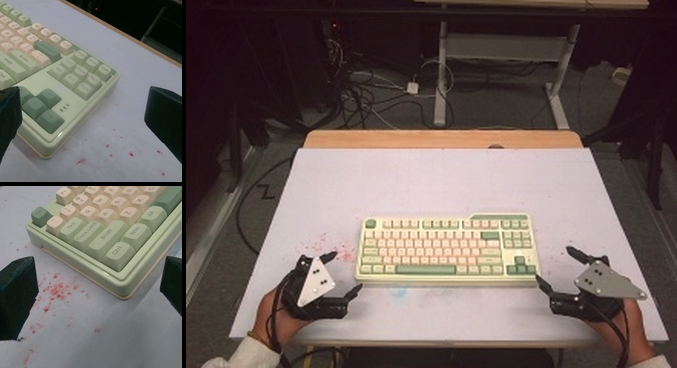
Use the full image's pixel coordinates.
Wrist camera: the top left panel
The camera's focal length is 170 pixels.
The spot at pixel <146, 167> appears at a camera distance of 18.0 centimeters.
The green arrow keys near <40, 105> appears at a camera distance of 14.5 centimeters.
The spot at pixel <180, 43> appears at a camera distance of 151.9 centimeters.
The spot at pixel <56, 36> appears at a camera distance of 23.0 centimeters.
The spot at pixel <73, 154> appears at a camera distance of 15.7 centimeters.
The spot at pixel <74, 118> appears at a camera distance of 15.9 centimeters.
